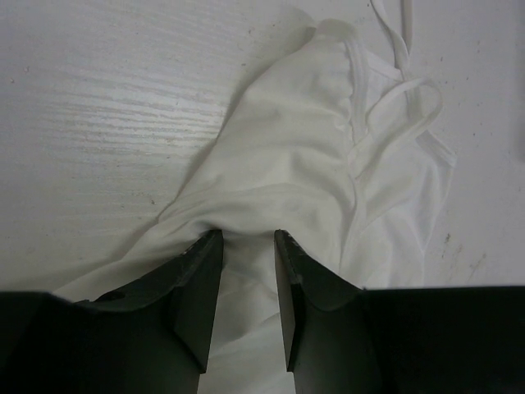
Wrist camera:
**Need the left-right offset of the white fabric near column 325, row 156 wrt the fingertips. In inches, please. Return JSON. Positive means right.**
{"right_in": 1.8}

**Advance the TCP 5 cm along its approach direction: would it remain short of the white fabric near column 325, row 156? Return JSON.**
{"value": true}

